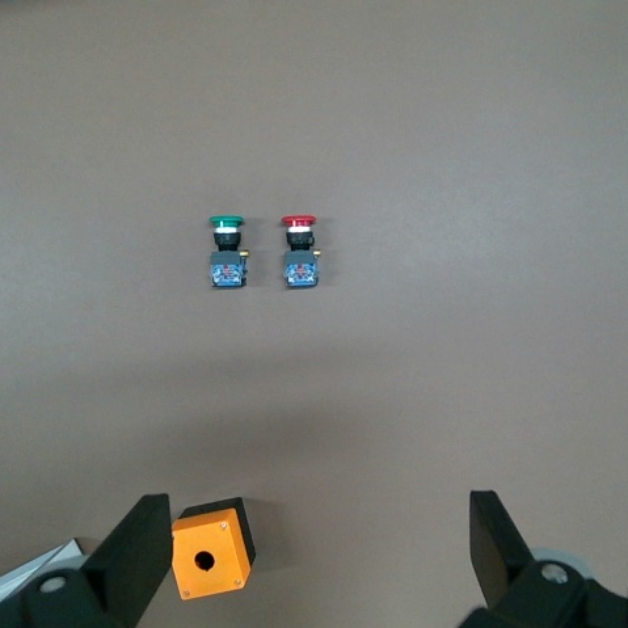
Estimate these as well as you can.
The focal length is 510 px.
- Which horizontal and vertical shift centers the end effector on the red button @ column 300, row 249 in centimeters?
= left: 4.4 and up: 8.7
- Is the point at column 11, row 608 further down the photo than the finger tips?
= yes
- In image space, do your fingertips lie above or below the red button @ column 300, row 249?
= below
